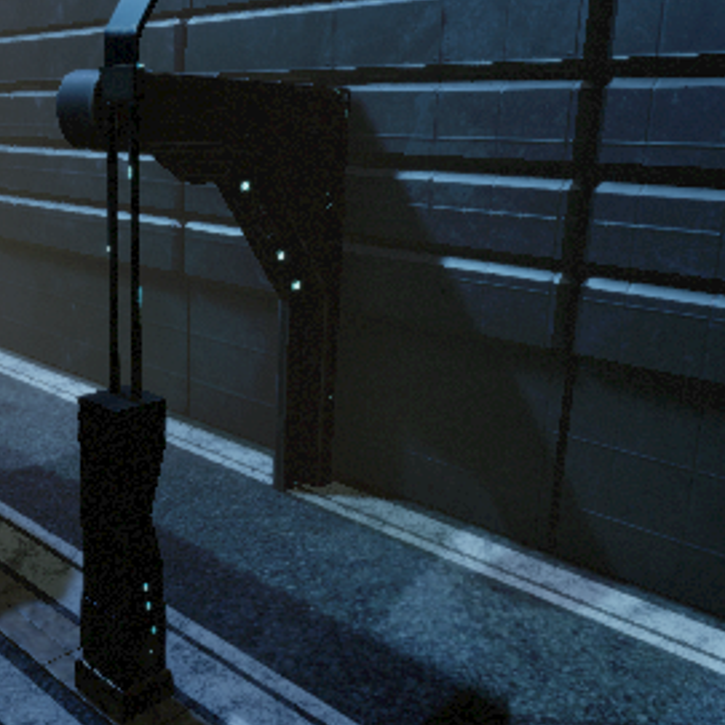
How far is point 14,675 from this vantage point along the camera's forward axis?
6.90 metres

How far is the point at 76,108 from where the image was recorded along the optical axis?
24.2ft

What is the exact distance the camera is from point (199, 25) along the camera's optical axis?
1131 cm

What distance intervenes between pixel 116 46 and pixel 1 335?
40.8ft

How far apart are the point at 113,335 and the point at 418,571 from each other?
4569 millimetres

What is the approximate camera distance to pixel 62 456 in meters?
11.4

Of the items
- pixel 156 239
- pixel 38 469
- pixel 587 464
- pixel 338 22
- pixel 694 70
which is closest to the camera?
pixel 694 70

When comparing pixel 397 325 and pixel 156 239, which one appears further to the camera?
pixel 156 239

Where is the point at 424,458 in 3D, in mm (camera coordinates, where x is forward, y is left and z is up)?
(10561, -661, -1137)

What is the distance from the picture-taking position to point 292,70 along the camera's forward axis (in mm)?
10462

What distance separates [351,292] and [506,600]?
395 centimetres

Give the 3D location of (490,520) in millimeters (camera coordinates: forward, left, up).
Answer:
(10137, -1382, -1779)

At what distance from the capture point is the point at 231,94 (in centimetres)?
854

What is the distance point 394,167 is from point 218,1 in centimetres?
372

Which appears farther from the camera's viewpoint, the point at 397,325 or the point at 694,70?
the point at 397,325

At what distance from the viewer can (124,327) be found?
1385 cm

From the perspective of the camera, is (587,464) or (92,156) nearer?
(587,464)

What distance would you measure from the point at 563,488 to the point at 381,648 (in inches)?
113

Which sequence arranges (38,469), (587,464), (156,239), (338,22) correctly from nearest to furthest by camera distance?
(587,464), (338,22), (38,469), (156,239)

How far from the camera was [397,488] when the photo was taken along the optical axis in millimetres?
10888

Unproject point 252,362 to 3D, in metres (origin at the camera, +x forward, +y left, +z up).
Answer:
(12.10, 1.63, 0.02)

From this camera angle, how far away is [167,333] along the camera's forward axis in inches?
519

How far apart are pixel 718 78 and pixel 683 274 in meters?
1.70
